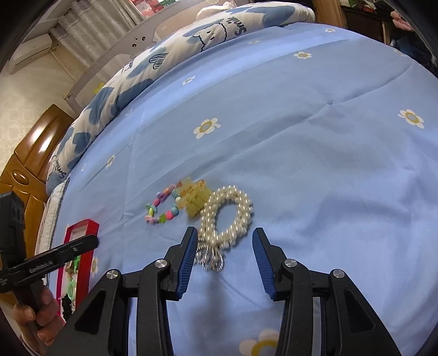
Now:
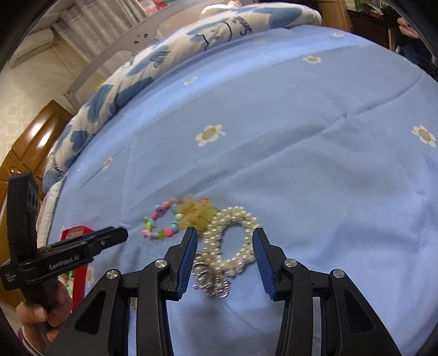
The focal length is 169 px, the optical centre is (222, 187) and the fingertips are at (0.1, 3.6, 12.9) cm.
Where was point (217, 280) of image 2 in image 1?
[212, 253]
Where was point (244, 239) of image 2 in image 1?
[236, 213]
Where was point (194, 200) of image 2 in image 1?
[191, 183]
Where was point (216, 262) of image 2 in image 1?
[212, 236]
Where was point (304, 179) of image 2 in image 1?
[291, 159]
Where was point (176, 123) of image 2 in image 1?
[176, 119]
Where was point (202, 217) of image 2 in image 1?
[199, 196]
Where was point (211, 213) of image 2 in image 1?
[207, 192]
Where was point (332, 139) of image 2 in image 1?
[318, 124]
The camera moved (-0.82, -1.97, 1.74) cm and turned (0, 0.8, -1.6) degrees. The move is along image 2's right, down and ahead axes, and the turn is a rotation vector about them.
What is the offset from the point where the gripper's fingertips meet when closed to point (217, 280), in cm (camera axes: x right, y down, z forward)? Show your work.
Same point in image 1: (212, 253)
Lens distortion: too large to triangulate
Depth: about 13.3 cm
Right of the camera: about -0.5 cm
Down from the camera: about 8.2 cm
From the fingertips = (right, down, depth) - fingertips = (-0.5, 8.2, 13.3) - (0.1, 3.6, 12.9) = (-0.6, 4.6, 0.4) cm
Between the fingers? no
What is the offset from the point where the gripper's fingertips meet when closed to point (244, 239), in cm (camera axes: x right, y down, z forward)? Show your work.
Same point in image 1: (236, 213)
Lens distortion: small
With the camera's turn undone = (236, 213) rotated by (0, -0.8, 1.6) degrees = (233, 213)
Disparity in y = 213 - 239 = -26 px
Pixels from centre = 213 - 187 = 26 px
Depth = (focal length * move down - pixels from centre * move ahead) / disparity = (169 * (-1.97) - 26 * 1.74) / (-26) = (-332.93 - 45.24) / (-26) = -378.17 / (-26) = 14.5 cm
Right of the camera = (x - centre x) * depth / focal length = (244 - 222) * 14.5 / 169 = 1.9 cm
Down from the camera = (y - centre y) * depth / focal length = (239 - 187) * 14.5 / 169 = 4.5 cm
From the fingertips = (right, down, depth) - fingertips = (1.9, 4.5, 14.5) - (0.1, 3.6, 12.9) = (1.8, 0.9, 1.6) cm
Between the fingers? maybe
